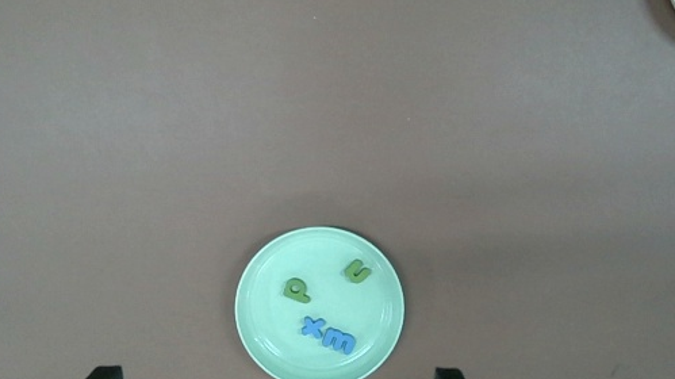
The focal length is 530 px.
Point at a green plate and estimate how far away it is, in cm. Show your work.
Location: (321, 294)
Edges: (236, 308), (403, 308)
Size in pixels = 403 - 236 = 167 px
True size ≈ 19.9 cm
Depth = focal length × true size / size in pixels = 530 × 19.9 / 167 = 63.2 cm
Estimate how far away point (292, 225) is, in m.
0.634
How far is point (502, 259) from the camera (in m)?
0.637
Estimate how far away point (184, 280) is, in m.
0.642
